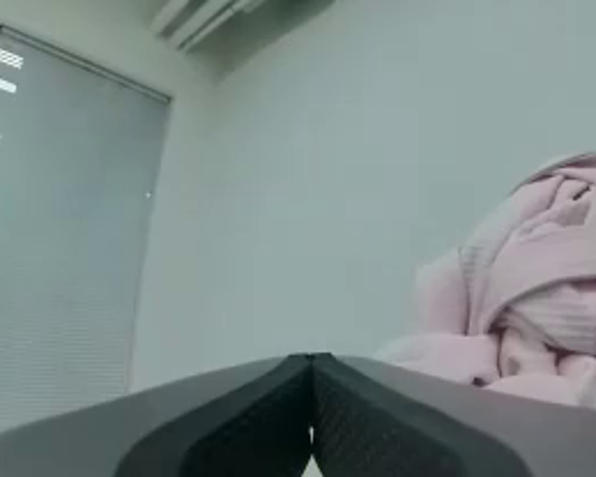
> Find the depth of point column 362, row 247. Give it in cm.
118.4 cm
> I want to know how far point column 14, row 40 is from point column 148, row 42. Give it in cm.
78.4 cm
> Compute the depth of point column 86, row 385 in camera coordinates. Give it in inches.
62.3 in
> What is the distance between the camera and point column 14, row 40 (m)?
1.320 m
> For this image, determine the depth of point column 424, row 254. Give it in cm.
102.1 cm
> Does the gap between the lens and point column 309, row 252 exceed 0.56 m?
yes
